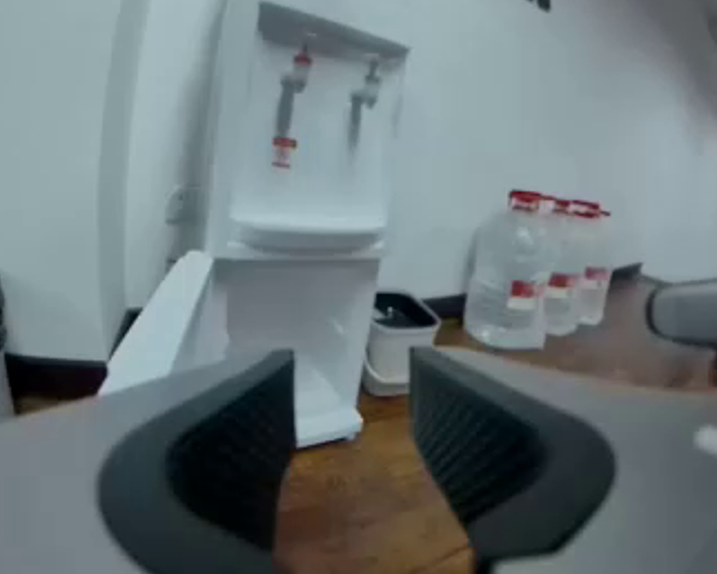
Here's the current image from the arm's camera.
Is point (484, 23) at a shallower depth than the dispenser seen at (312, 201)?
No.

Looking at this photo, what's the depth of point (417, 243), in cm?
103.7

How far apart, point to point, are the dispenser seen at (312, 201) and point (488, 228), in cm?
79.1

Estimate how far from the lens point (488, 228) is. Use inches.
42.3

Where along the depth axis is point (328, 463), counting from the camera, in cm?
58.7

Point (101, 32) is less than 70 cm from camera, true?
Yes.

